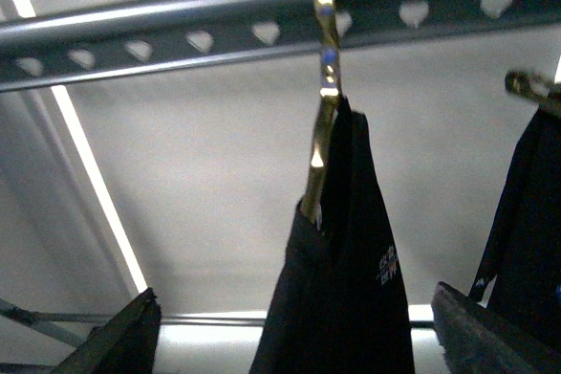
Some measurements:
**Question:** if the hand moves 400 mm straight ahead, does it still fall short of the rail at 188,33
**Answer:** no

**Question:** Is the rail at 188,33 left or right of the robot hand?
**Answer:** left

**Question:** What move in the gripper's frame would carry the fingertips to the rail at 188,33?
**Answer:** 62 mm left; 40 mm up; 254 mm forward

